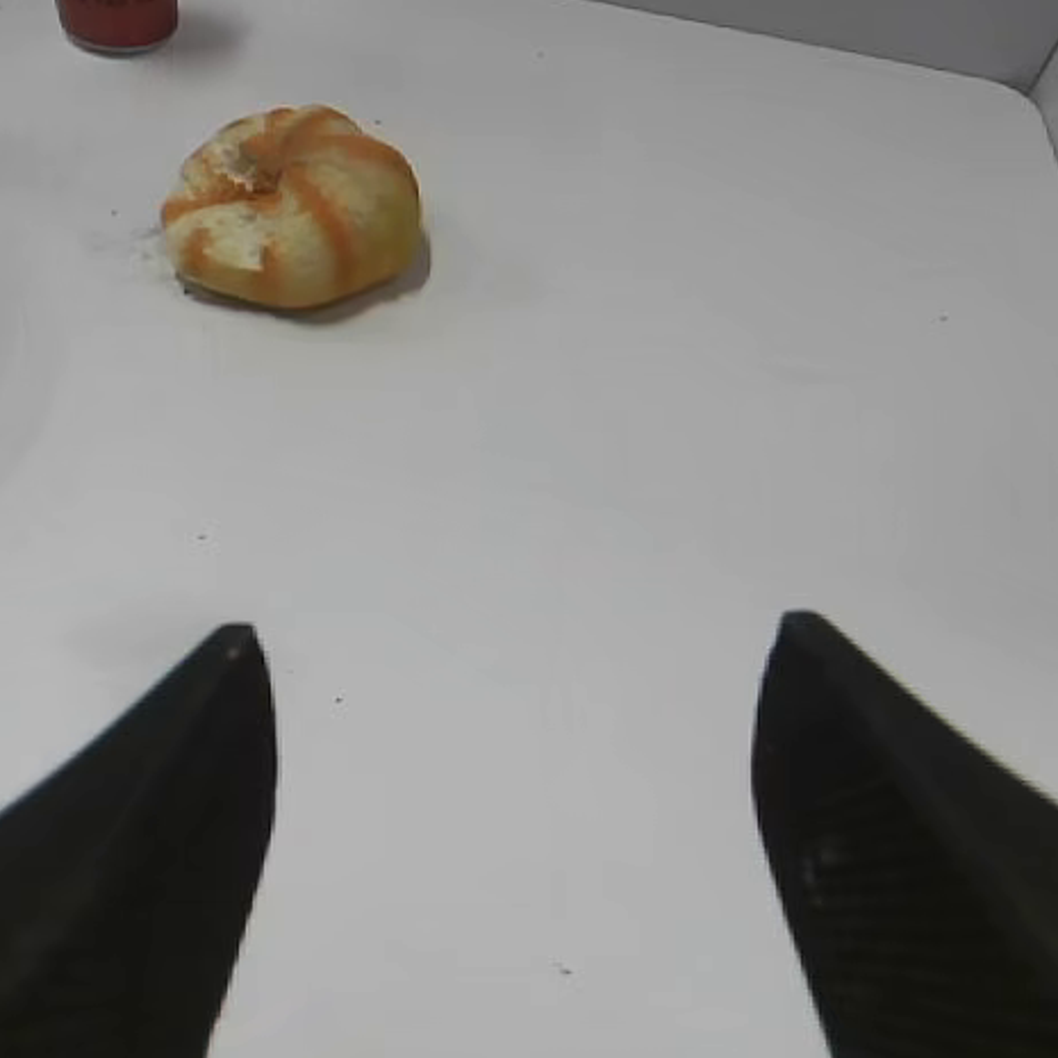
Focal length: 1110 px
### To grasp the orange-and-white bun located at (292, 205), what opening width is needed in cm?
~10.3 cm

